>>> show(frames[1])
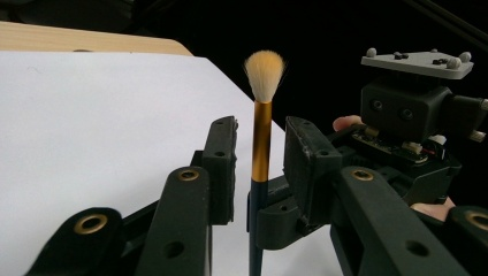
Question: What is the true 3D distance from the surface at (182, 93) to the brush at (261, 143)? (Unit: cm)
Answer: 34.7 cm

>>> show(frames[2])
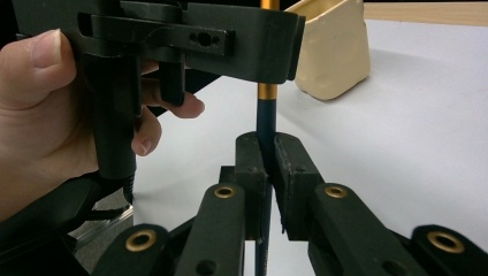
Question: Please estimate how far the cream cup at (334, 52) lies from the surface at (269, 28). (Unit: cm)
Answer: 23.5 cm

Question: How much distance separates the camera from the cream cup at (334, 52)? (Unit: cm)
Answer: 28.1 cm

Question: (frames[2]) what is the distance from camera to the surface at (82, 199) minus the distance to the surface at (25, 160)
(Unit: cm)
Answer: 19.5 cm

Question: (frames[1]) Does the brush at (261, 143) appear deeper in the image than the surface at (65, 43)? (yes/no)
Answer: no

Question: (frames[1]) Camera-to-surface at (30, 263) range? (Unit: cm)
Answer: 17.2 cm

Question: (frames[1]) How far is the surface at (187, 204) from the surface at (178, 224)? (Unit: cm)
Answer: 0.7 cm

